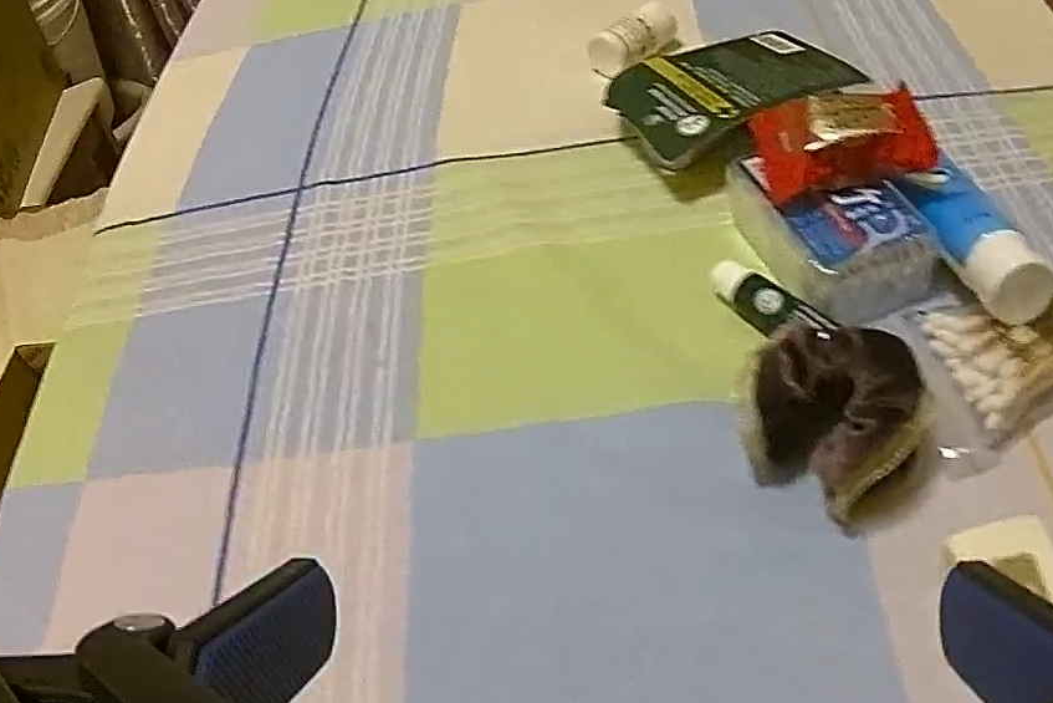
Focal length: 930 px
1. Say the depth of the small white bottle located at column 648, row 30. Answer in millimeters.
Approximately 477 millimeters
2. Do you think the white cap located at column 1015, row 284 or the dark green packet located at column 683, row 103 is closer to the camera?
The white cap
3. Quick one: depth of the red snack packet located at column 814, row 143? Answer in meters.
Approximately 0.346 meters
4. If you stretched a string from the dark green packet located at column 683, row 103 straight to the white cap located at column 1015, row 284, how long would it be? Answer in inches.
Approximately 7.0 inches
